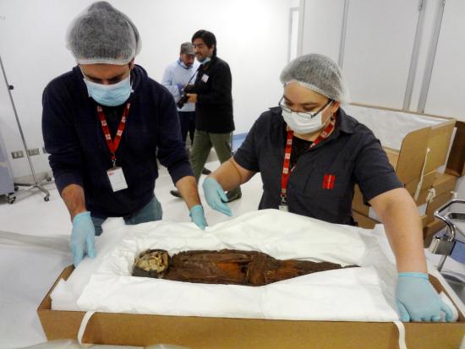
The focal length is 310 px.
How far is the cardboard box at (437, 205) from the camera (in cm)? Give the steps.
Opposite edges: (453, 191), (427, 222)
Actual size ≈ 34.7 cm
Size in pixels = √((453 − 427)² + (222 − 191)²) = 40 px
Depth = focal length × actual size ÷ size in pixels = 310 × 34.7 ÷ 40 = 268.9 cm
